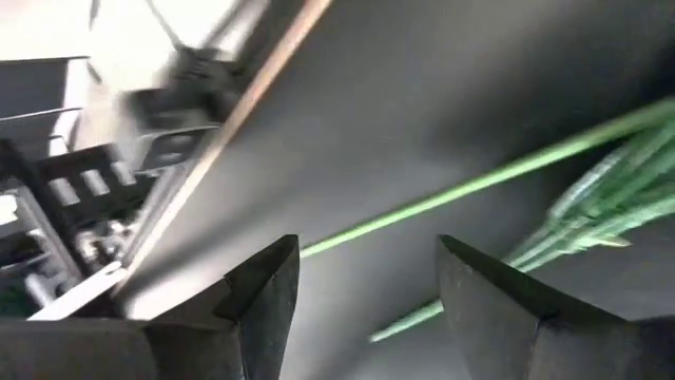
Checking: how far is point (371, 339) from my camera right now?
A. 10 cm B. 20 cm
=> B.
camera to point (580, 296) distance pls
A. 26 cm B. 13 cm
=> B.
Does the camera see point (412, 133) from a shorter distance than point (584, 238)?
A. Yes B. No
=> B.
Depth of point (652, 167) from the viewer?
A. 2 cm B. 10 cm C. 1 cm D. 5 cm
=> B.
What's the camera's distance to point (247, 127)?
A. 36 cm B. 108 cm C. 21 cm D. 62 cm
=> C.
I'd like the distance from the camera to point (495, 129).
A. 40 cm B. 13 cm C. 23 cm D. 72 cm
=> B.
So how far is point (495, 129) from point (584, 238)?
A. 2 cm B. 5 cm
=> B.
